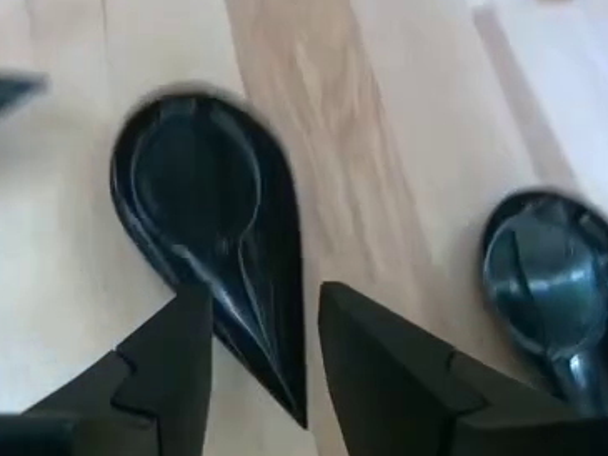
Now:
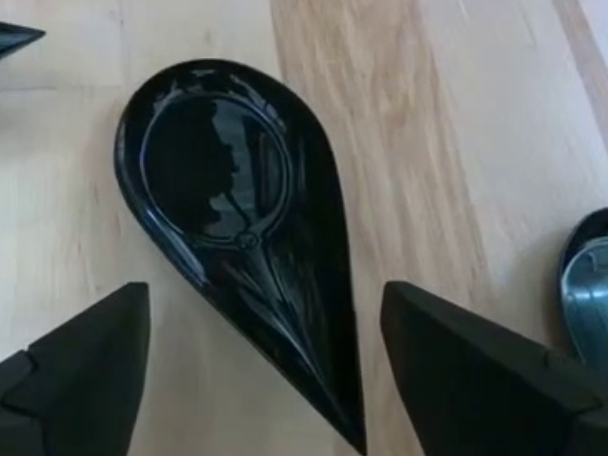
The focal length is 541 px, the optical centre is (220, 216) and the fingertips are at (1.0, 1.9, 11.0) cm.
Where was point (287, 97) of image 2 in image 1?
[249, 120]
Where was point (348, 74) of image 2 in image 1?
[303, 94]
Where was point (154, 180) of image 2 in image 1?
[142, 198]
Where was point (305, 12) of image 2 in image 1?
[263, 44]
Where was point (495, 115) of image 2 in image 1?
[428, 119]
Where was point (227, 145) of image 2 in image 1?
[202, 165]
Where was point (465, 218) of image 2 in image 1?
[406, 207]
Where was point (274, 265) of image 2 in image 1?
[240, 264]
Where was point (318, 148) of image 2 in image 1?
[276, 164]
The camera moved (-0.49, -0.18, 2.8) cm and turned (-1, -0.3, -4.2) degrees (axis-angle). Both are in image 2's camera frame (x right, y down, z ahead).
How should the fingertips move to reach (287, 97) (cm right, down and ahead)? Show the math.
In image 1: (249, 120)
Lens distortion: small
With the camera's turn undone = (249, 120) rotated by (1, 0.3, 4.2) degrees = (259, 113)
Shift in x = 259 − 287 = -28 px
Pixels from centre = 259 − 220 = 39 px
Depth = (focal length × move right − pixels from centre × move ahead) ÷ shift = (541 × (-0.49) − 39 × 2.8) ÷ (-28) = (-265.09 − 109.2) ÷ (-28) = -374.29 ÷ (-28) = 13.4 cm
Right of the camera = (x − centre x) × depth ÷ focal length = (287 − 220) × 13.4 ÷ 541 = 1.7 cm
Down from the camera = (y − centre y) × depth ÷ focal length = (97 − 216) × 13.4 ÷ 541 = -2.9 cm
From the fingertips = (right, down, depth) − fingertips = (1.7, -2.9, 13.4) − (1.0, 1.9, 11.0) = (0.7, -4.8, 2.4) cm
If I closed now, would that point be between the fingertips? no
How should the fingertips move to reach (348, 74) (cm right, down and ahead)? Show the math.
In image 1: (303, 94)
Lens distortion: small
With the camera's turn undone = (303, 94) rotated by (1, 0.3, 4.2) degrees = (315, 90)
Shift in x = 315 − 348 = -33 px
Pixels from centre = 315 − 220 = 95 px
Depth = (focal length × move right − pixels from centre × move ahead) ÷ shift = (541 × (-0.49) − 95 × 2.8) ÷ (-33) = (-265.09 − 266) ÷ (-33) = -531.09 ÷ (-33) = 16.1 cm
Right of the camera = (x − centre x) × depth ÷ focal length = (348 − 220) × 16.1 ÷ 541 = 3.8 cm
Down from the camera = (y − centre y) × depth ÷ focal length = (74 − 216) × 16.1 ÷ 541 = -4.2 cm
From the fingertips = (right, down, depth) − fingertips = (3.8, -4.2, 16.1) − (1.0, 1.9, 11.0) = (2.8, -6.1, 5.1) cm
If I closed now, would that point be between the fingertips? no
